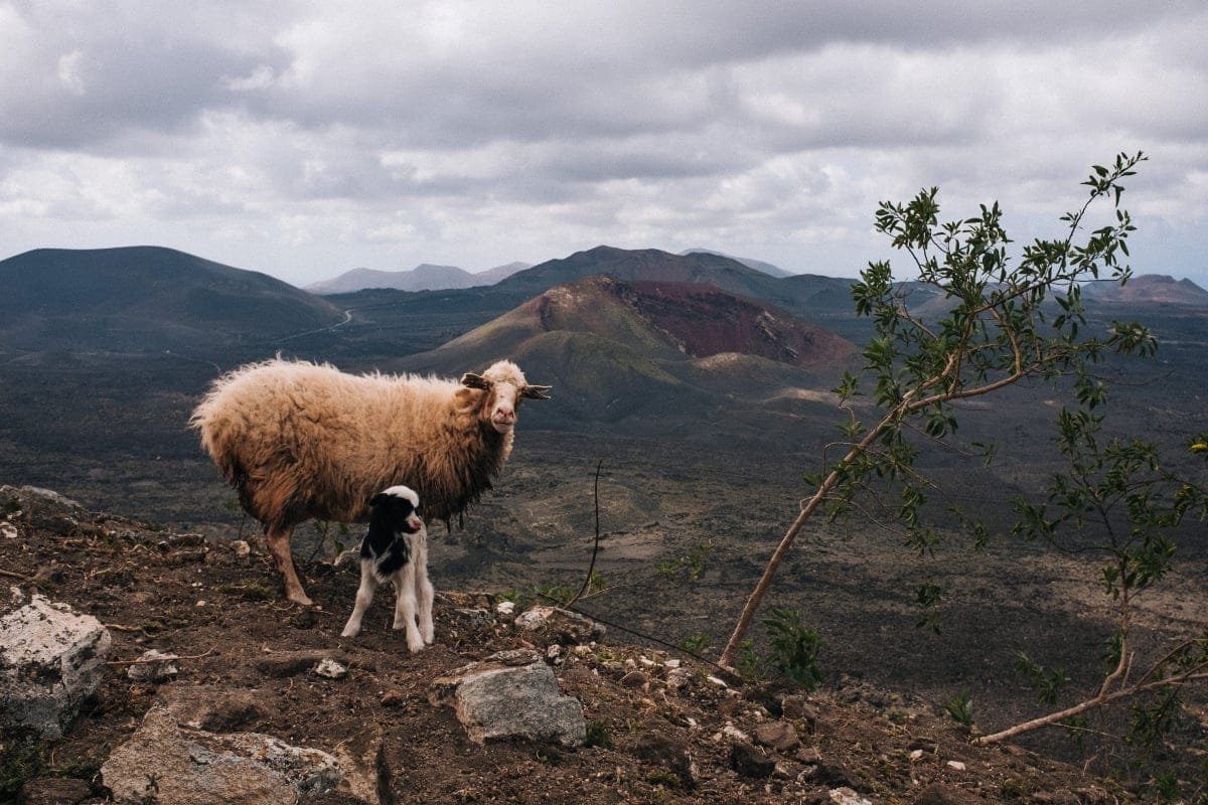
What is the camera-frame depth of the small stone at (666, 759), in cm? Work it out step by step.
Edges: (634, 744), (696, 782)
Real size across the line of sight ≈ 36.5 cm
Size in pixels = √((696 - 634)² + (782 - 744)²) = 73 px
Focal length ≈ 880 px
Depth = focal length × real size / size in pixels = 880 × 36.5 / 73 = 440.0 cm
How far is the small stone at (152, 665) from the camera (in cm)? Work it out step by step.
Edges: (126, 671), (178, 671)
Real size across the line of sight ≈ 26.3 cm
Size in pixels = 178 - 126 = 52 px
Depth = focal length × real size / size in pixels = 880 × 26.3 / 52 = 445.1 cm
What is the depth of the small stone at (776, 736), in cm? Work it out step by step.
Edges: (753, 736), (798, 736)
Real size across the line of sight ≈ 26.2 cm
Size in pixels = 798 - 753 = 45 px
Depth = focal length × real size / size in pixels = 880 × 26.2 / 45 = 512.4 cm
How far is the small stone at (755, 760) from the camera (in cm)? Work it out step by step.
Edges: (730, 761), (775, 762)
Real size across the line of sight ≈ 23.7 cm
Size in pixels = √((775 - 730)² + (762 - 761)²) = 45 px
Depth = focal length × real size / size in pixels = 880 × 23.7 / 45 = 463.5 cm
